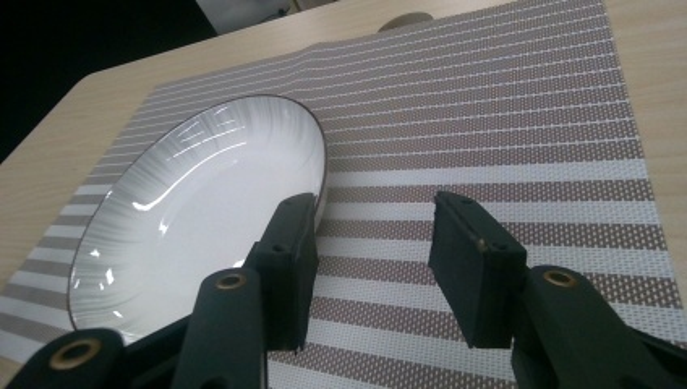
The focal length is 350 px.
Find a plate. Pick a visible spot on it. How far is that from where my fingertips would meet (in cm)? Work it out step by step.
Where the fingertips would meet: pixel (370, 215), depth ≈ 11.2 cm
Plate: pixel (180, 221), depth ≈ 26.1 cm
Ahead = object depth - fingertip depth = 26.1 - 11.2 = 14.9 cm
Right of the fingertips ≈ -12.9 cm
Down from the fingertips ≈ 1.3 cm
Straight-line distance = sqrt(ahead^2 + right^2 + down^2) = sqrt(14.9^2 + (-12.9)^2 + 1.3^2) = 19.8 cm
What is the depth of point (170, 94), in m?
0.399
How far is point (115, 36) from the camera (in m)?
0.993
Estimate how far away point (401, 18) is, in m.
0.308
